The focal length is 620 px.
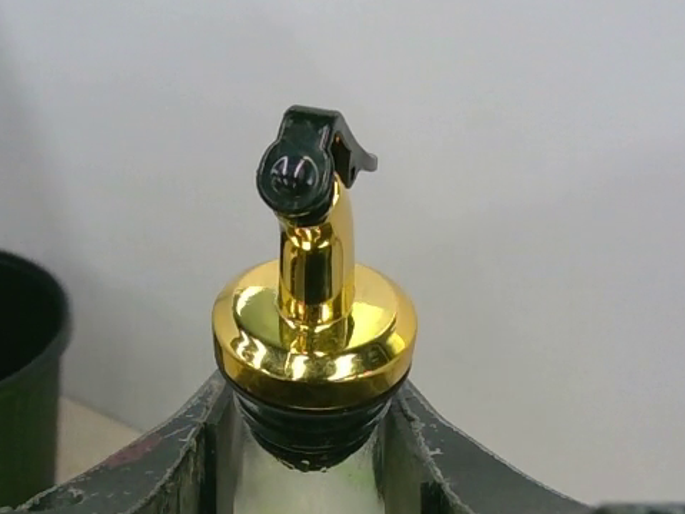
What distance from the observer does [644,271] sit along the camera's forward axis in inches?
18.93

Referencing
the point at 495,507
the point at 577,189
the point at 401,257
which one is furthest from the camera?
the point at 401,257

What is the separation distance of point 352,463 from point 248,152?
48.7 cm

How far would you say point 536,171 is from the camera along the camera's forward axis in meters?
0.484

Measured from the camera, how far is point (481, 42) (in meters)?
0.465

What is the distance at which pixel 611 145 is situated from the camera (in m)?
0.458

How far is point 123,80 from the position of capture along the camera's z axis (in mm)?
586

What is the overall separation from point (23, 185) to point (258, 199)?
29.4cm

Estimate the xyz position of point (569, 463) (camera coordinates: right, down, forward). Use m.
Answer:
(0.211, 0.192, 0.567)

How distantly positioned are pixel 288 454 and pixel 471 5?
0.427m

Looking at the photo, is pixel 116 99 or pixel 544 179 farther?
pixel 116 99

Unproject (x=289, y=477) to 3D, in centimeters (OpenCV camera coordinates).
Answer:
(-0.9, 3.9, 10.7)

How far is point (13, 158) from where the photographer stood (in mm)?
672

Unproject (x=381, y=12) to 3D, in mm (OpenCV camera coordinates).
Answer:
(29, -186, 483)

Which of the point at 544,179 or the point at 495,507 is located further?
the point at 544,179

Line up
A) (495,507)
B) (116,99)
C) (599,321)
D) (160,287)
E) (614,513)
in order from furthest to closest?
1. (160,287)
2. (116,99)
3. (599,321)
4. (495,507)
5. (614,513)

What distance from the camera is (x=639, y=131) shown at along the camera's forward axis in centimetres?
44.8

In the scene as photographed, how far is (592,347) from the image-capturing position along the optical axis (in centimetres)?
51.9

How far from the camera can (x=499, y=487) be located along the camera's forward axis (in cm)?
7.8

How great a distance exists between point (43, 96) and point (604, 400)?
23.96 inches

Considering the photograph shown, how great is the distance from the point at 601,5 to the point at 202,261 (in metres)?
0.418

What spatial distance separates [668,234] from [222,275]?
404 millimetres

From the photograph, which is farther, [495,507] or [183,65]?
[183,65]
